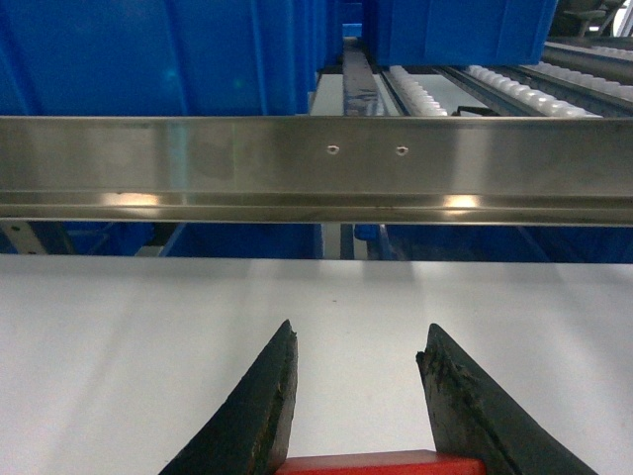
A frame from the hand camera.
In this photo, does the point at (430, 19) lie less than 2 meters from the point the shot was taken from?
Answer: Yes
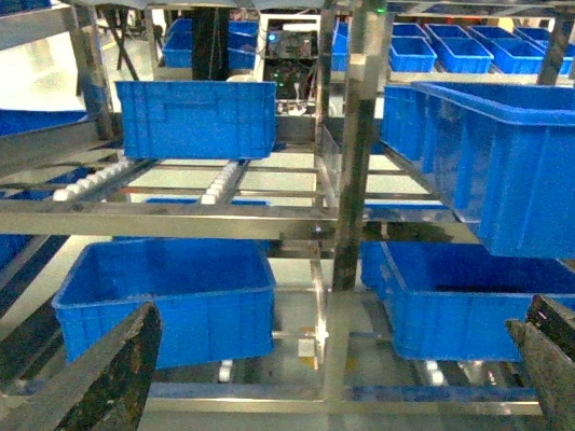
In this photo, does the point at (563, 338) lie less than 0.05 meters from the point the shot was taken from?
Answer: No
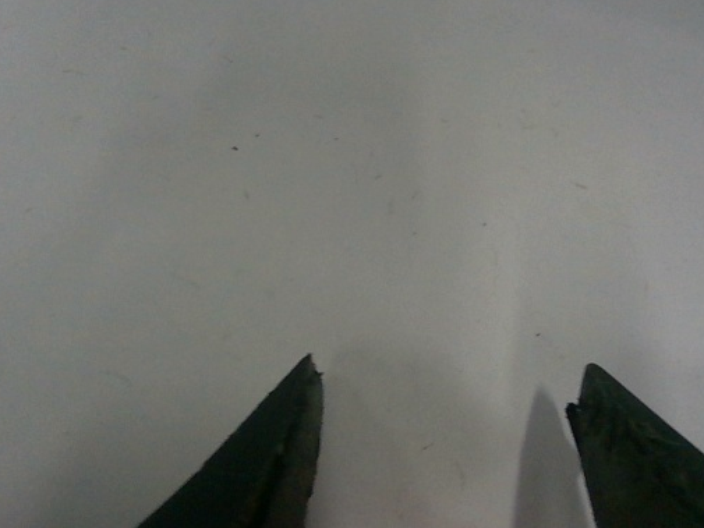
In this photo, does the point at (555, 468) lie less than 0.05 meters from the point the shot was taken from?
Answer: No
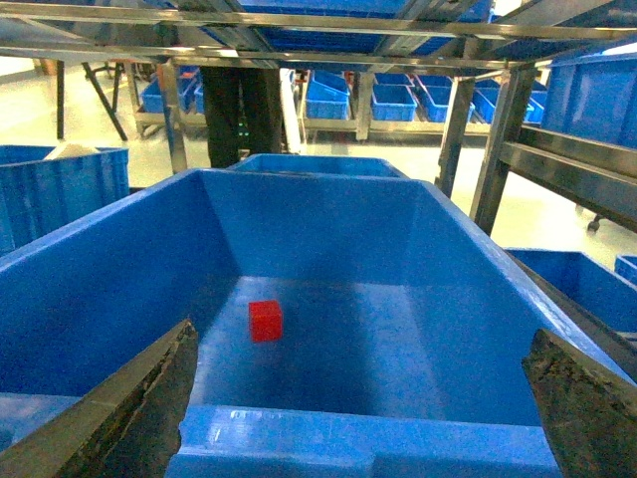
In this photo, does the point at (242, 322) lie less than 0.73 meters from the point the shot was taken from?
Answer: Yes
